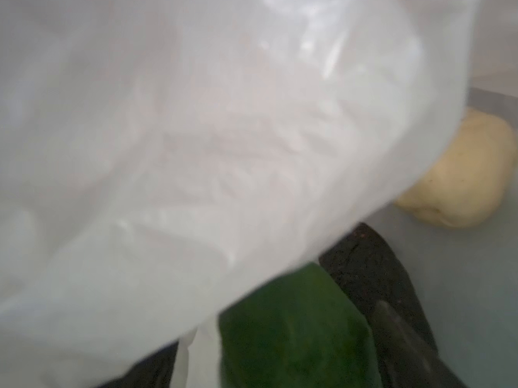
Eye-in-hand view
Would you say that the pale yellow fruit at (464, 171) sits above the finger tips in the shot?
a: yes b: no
a
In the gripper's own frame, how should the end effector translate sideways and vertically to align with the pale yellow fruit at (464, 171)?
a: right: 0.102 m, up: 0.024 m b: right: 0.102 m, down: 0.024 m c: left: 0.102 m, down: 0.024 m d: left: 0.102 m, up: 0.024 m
a
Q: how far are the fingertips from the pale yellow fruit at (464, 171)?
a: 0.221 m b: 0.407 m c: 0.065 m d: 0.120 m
d
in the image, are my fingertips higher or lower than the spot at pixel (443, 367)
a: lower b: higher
b
